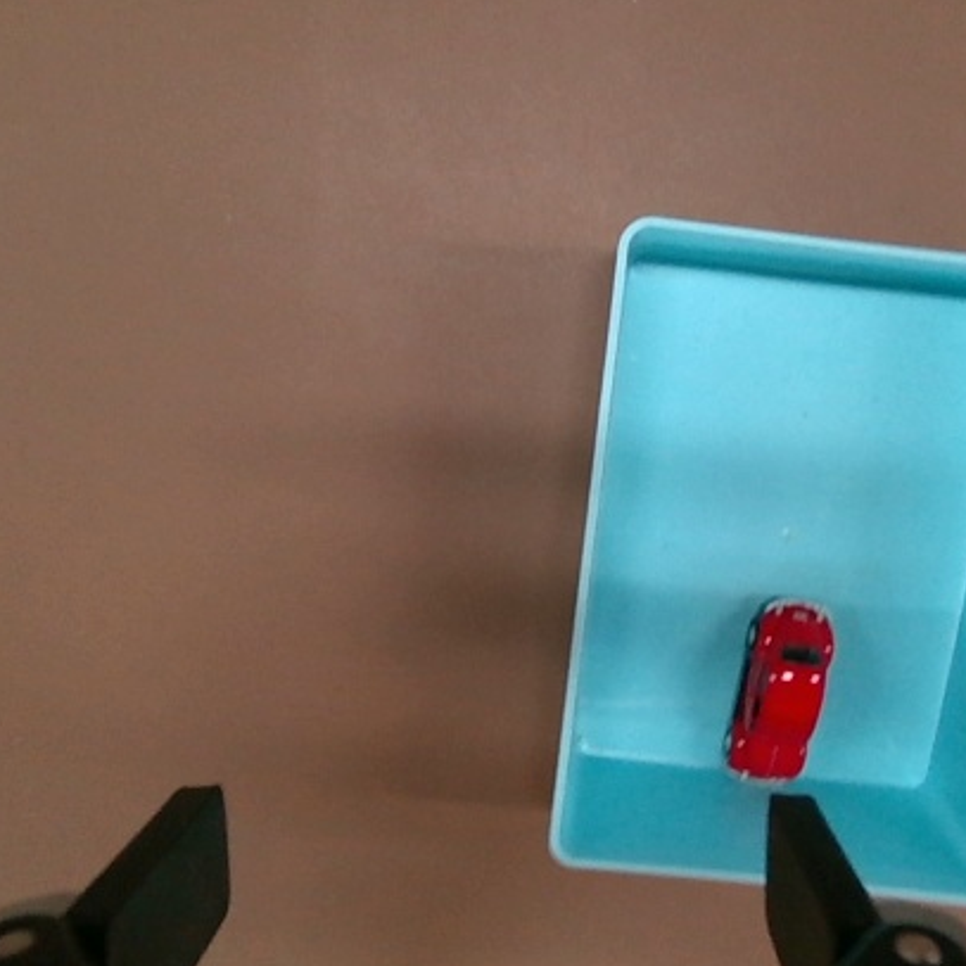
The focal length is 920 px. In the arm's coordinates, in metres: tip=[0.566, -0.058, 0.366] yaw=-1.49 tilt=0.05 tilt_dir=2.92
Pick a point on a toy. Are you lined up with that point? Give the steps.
Toy: pixel (779, 684)
Where the gripper would land: (551, 480)
Offset right in the image: about 0.124 m
Offset up in the image: about -0.106 m
Image right, in the arm's axes = (cos(yaw), sin(yaw)) = (cos(-1.49), sin(-1.49)) = (0.081, -0.997)
Image up, in the arm's axes = (-sin(yaw), cos(yaw)) = (0.997, 0.081)
Move = offset right * image right + offset up * image up = 0.124 * (0.081, -0.997) + (-0.106) * (0.997, 0.081) = (-0.096, -0.132) m
Goal = tip + move = (0.566, -0.058) + (-0.096, -0.132) = (0.470, -0.190) m
Length of the move = sqrt((-0.096)^2 + (-0.132)^2) = 0.163 m
Lined up (within 0.02 m)? 0.163 >= 0.02, so no
